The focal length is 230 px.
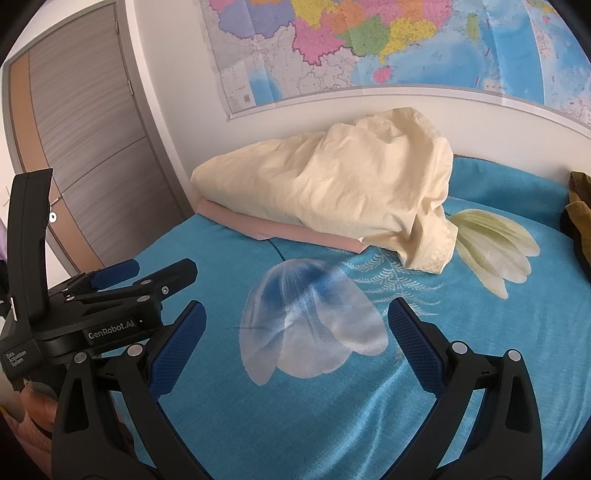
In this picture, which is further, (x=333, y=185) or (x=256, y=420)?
(x=333, y=185)

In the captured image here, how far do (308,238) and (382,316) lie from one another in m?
0.12

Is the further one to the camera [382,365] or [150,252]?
[150,252]

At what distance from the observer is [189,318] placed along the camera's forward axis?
0.09 m

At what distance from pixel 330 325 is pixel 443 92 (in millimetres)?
326

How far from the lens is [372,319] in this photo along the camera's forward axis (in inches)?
6.66

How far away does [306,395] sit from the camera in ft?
0.44

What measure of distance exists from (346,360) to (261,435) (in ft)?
0.27

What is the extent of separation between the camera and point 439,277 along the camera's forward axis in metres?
0.18

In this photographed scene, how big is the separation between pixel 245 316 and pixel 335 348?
0.09m

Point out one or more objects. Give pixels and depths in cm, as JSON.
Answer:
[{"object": "printed blue flower", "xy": [310, 325], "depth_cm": 18.2}, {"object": "printed white flower", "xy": [491, 247], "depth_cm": 17.6}]

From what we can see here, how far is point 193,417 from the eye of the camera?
0.363 ft

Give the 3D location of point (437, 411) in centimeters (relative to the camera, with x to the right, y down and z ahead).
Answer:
(3.9, 4.6, 4.0)

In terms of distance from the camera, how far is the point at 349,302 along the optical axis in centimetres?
18.6

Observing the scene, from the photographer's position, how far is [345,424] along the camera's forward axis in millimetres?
109

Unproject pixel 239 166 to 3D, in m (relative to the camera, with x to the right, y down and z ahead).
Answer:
(-0.078, -0.104, 0.289)

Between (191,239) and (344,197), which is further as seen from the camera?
(191,239)

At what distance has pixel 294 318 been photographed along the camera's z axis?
0.19 metres
